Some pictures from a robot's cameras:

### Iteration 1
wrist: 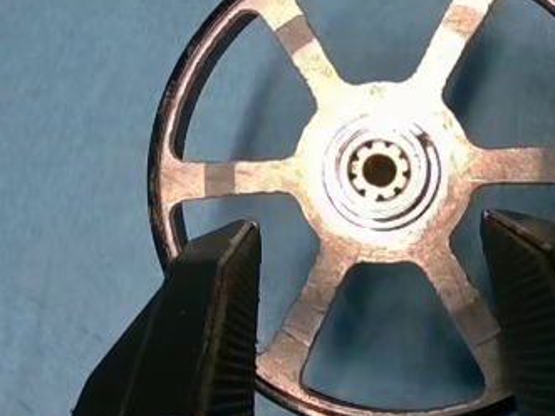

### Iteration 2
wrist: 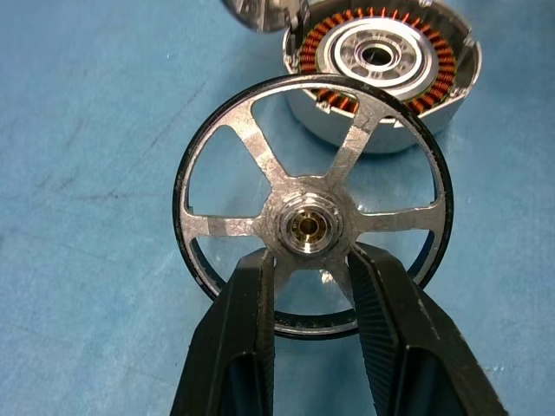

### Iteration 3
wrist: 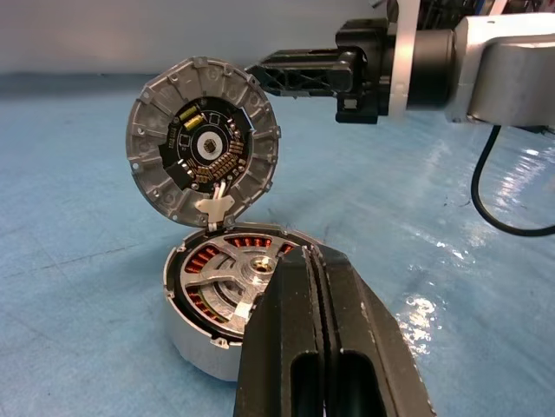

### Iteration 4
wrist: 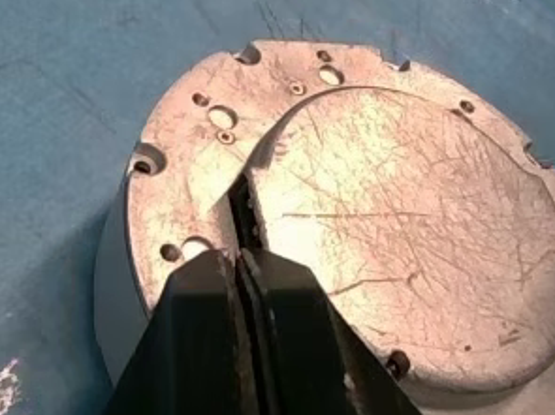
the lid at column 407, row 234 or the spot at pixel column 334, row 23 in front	The lid at column 407, row 234.
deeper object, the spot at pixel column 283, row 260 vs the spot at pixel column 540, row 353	The spot at pixel column 540, row 353.
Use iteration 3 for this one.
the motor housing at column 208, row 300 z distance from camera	159 mm.
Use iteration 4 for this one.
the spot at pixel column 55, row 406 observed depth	126 mm.
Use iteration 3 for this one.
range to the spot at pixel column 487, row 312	232 mm.
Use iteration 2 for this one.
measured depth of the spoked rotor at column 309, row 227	98 mm.
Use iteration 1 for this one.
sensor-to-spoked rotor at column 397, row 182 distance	108 mm.
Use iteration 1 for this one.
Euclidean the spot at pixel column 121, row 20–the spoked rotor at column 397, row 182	120 mm.
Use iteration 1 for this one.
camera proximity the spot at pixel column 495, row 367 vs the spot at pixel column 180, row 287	The spot at pixel column 180, row 287.
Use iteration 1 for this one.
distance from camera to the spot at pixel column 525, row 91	128 mm.
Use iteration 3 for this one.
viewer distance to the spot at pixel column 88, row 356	158 mm.
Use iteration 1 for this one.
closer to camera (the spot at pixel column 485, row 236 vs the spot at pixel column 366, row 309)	The spot at pixel column 485, row 236.
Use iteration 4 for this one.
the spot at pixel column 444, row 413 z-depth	112 mm.
